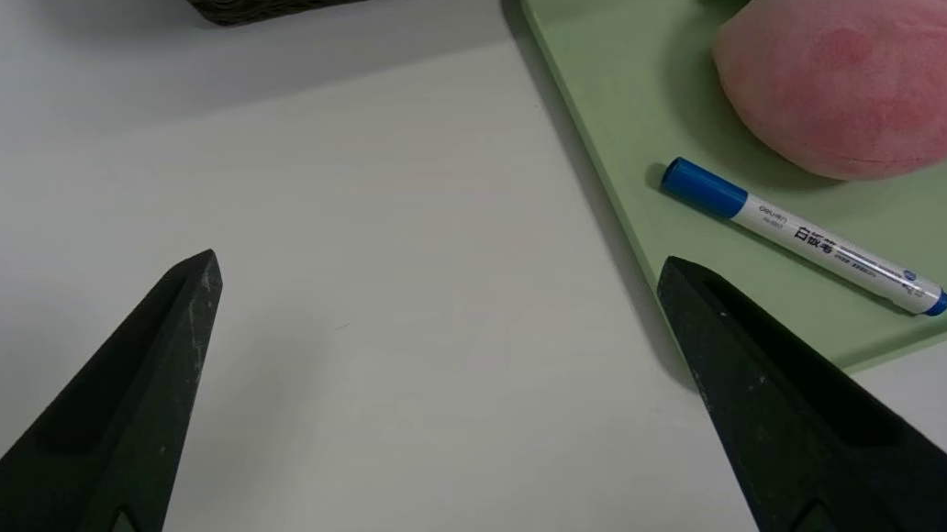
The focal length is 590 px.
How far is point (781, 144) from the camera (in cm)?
28.7
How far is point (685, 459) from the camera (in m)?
0.27
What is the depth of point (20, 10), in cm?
31.8
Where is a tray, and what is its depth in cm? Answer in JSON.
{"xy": [624, 16], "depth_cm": 33.5}
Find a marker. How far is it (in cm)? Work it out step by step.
Location: (693, 182)
Edge pixels: (666, 171), (946, 309)
Apparent span = sqrt((946 - 666)^2 + (309 - 171)^2) = 312 px
Physical span: about 14.5 cm
Depth = focal length * physical span / apparent span = 590 * 14.5 / 312 = 27.4 cm
